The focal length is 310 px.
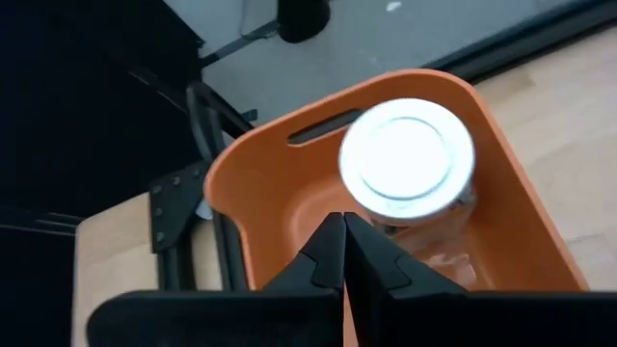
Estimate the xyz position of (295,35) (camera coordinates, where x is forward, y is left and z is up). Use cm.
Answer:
(138.6, 6.9, 63.0)

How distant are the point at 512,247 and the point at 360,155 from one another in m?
0.092

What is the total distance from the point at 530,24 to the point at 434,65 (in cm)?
6.1

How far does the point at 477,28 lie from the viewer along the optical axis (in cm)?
112.4

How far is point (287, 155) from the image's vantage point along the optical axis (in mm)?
186

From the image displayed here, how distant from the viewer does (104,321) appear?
36 mm

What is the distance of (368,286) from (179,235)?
7.80 inches

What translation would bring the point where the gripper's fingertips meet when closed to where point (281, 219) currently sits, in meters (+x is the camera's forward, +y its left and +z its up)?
(0.108, 0.030, -0.011)

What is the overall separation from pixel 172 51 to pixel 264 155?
1.376 m

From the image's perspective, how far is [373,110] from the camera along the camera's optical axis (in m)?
0.114

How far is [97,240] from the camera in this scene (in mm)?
292

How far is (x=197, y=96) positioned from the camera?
24.1cm

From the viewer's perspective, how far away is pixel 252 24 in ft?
5.072

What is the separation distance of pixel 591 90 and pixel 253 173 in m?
0.211

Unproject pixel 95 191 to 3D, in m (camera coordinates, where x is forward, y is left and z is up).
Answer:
(0.822, 0.571, -0.039)

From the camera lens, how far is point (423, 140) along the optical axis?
104 mm

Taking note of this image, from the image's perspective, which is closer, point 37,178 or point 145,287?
point 145,287

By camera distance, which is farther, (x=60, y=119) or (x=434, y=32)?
(x=434, y=32)

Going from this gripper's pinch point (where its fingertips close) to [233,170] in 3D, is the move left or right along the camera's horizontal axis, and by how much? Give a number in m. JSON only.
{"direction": "left", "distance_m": 0.053}

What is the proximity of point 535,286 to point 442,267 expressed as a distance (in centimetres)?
5.6

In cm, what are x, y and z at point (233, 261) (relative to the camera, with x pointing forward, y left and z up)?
(21.2, 5.3, -5.8)

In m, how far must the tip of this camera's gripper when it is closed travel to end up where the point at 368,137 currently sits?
0.034

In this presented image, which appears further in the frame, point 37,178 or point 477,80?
point 37,178

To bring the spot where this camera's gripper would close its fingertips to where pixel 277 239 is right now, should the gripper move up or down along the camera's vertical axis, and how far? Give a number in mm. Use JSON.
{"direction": "down", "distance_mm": 23}

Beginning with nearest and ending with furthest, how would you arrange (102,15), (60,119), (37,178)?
(37,178) → (60,119) → (102,15)

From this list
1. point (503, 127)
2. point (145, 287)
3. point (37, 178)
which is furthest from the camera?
point (37, 178)

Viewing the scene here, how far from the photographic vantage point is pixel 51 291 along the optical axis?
2.271 ft
